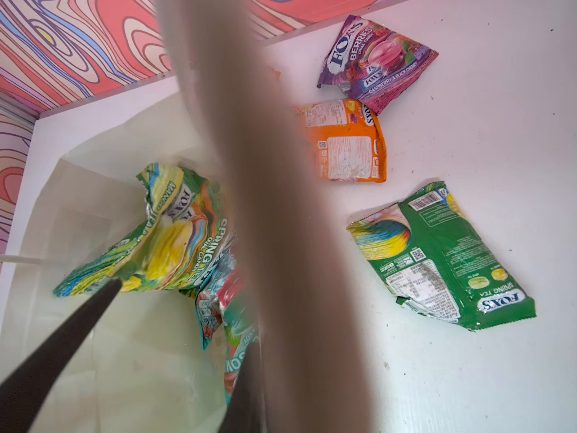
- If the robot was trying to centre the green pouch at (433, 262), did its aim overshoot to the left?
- yes
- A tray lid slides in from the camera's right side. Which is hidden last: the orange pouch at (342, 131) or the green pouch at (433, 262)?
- the orange pouch
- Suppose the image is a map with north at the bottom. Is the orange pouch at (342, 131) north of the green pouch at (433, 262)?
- no
